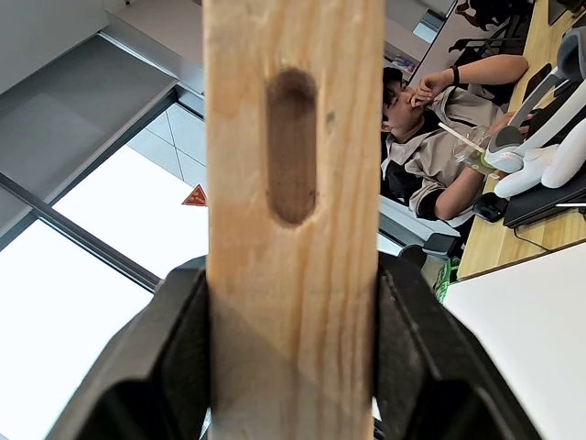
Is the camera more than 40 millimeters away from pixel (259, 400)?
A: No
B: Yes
B
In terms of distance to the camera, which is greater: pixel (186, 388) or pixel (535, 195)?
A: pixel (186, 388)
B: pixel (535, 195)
B
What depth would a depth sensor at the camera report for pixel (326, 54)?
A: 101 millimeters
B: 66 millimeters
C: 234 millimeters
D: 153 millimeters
B
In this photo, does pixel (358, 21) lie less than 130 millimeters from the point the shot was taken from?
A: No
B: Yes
B
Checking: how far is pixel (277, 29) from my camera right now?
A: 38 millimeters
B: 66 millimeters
B
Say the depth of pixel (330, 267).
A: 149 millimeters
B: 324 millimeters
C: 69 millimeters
C
